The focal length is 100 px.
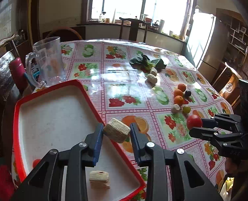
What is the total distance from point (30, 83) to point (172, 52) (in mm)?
821

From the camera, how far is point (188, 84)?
42.0 cm

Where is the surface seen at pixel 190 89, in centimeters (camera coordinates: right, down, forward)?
(30.7, -4.8, 39.3)

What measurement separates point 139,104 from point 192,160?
222mm

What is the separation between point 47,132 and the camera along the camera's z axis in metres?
0.17

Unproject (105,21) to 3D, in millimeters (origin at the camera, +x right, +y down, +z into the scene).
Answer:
(-269, -1250, 1210)

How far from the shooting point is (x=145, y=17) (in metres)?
1.20

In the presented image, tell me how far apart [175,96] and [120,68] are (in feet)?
0.76

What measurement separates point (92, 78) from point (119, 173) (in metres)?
0.28

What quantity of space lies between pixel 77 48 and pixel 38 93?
0.29 metres

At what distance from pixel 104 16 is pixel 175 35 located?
49.23 inches

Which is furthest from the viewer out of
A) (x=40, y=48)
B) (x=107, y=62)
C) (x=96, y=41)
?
(x=96, y=41)

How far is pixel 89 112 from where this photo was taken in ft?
0.73

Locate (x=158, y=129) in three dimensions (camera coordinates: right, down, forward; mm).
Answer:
(85, 71, 229)

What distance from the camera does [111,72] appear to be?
1.170ft

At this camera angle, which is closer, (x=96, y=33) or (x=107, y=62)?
(x=107, y=62)

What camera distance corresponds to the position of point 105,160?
6.32 inches

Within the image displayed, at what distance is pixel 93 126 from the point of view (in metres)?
0.20

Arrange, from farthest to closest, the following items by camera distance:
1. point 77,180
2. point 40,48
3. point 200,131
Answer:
point 40,48
point 200,131
point 77,180

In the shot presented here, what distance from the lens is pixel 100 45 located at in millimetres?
421

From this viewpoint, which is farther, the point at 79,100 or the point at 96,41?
the point at 96,41

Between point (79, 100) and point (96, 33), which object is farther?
point (96, 33)

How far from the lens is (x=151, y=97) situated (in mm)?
302
